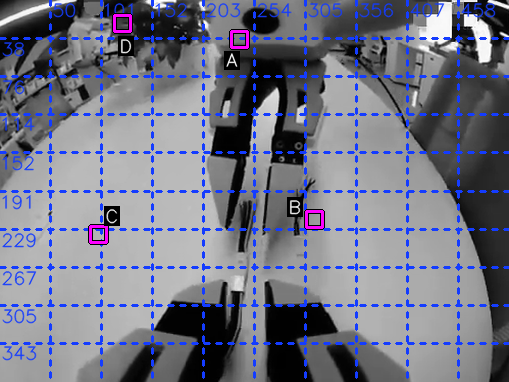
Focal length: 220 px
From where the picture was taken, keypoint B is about 19.5 cm away.
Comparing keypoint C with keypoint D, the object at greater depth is keypoint D.
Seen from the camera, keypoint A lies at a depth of 11.5 cm.
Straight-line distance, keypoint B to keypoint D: 75.0 cm.
